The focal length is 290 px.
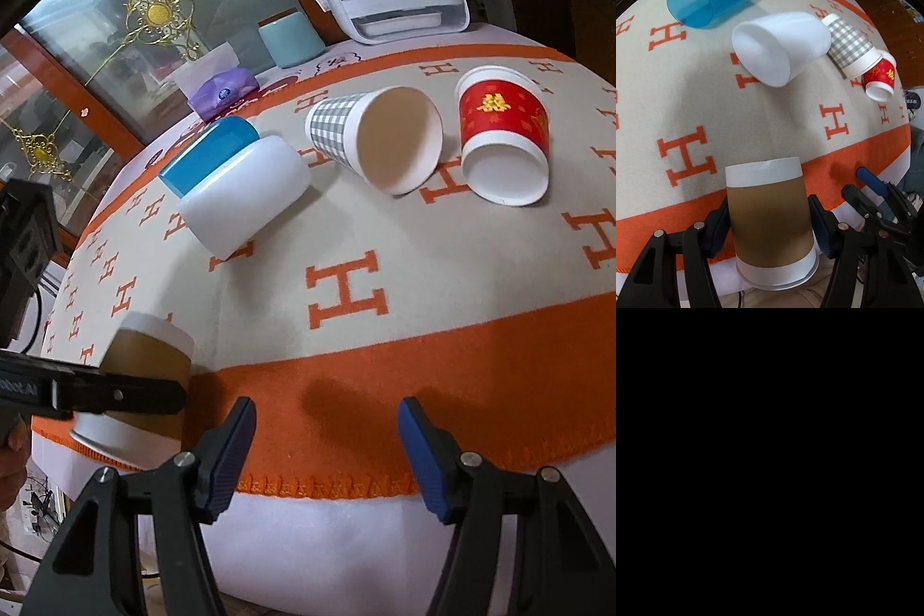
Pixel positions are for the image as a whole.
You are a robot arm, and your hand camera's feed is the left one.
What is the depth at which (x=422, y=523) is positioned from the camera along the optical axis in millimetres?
95

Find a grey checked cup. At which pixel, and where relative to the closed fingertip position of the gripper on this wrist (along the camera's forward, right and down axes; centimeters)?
(373, 138), offset (2.1, 2.7, -14.6)

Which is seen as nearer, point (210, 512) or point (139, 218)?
point (210, 512)

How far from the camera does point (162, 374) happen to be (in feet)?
0.465

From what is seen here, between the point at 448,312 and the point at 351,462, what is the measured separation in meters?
0.088

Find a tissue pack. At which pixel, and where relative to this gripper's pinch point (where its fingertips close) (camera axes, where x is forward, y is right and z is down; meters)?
(221,90), offset (0.302, -0.184, -0.470)

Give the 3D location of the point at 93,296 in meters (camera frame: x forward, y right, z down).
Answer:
(0.352, -0.326, -0.023)

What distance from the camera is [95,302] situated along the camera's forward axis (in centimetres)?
33.7

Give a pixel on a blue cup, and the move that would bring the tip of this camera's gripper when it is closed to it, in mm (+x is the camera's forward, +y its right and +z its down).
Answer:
[207, 152], offset (120, -111, -200)

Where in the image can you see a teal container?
[289,40]

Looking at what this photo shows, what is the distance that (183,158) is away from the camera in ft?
0.798

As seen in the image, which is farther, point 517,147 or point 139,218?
point 139,218

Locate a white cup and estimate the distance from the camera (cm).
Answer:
[244, 199], 18.3 cm

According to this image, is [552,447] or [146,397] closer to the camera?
[552,447]

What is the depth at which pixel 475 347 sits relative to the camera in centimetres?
12.0

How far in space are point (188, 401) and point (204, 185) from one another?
0.502ft

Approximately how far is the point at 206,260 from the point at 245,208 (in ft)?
0.242

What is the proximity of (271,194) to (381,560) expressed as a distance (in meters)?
0.224

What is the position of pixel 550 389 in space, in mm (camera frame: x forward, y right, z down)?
(94, 110, 35)

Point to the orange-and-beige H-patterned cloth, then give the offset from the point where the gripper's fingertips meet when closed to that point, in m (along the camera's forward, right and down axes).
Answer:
(420, 265), offset (0.024, 0.053, -0.069)

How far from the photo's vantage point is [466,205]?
0.153 metres

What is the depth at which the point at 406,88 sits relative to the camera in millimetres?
124

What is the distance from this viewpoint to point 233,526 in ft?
0.429
